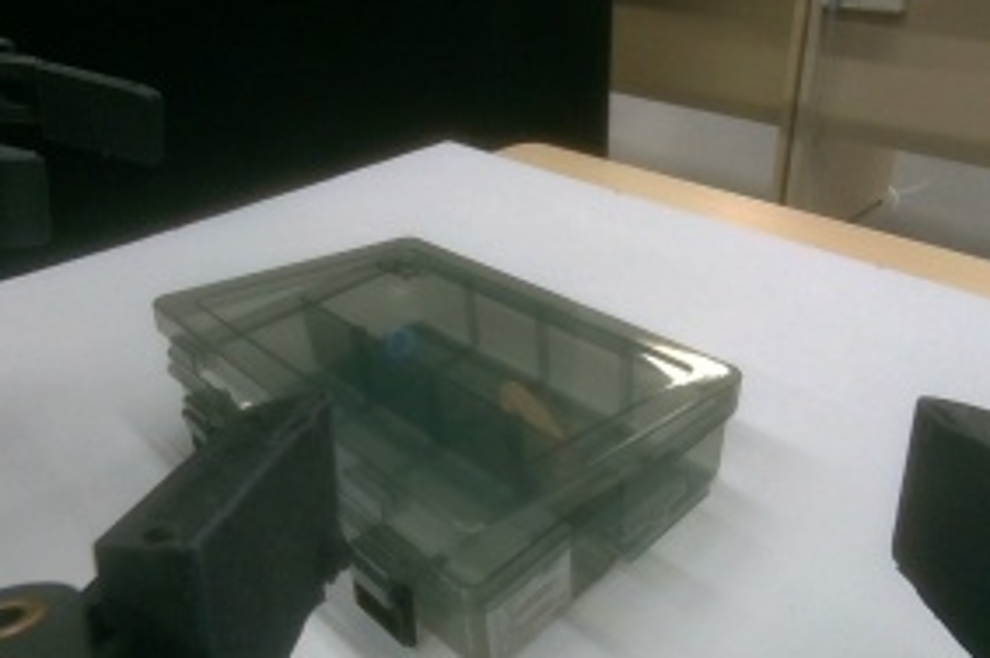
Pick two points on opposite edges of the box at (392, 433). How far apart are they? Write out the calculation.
Actual size ≈ 20.0 cm
Edges: (173, 345), (654, 538)
Size in the image = sqrt((654 - 173)^2 + (538 - 345)^2) = 518 px
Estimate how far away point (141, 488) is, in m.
0.309
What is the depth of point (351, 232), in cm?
51.2
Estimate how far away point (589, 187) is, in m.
0.563
